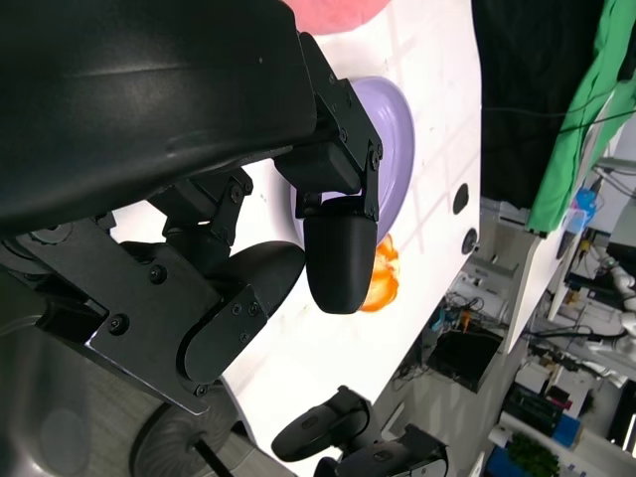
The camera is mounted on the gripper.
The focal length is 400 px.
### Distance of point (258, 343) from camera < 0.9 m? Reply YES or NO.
YES

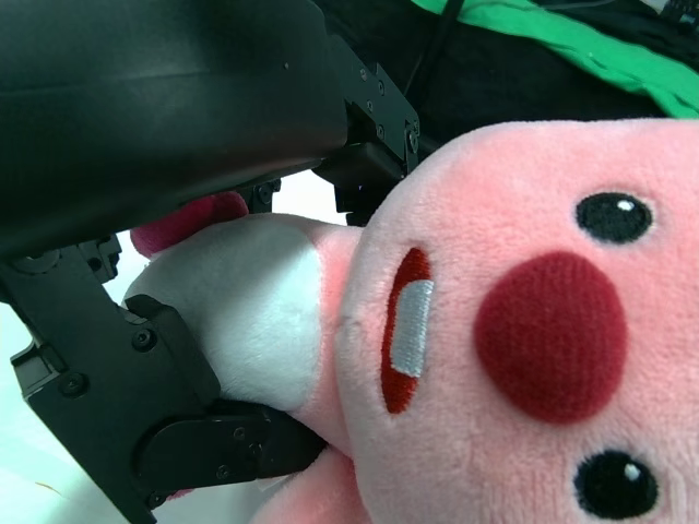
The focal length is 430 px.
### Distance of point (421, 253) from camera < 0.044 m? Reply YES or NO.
NO

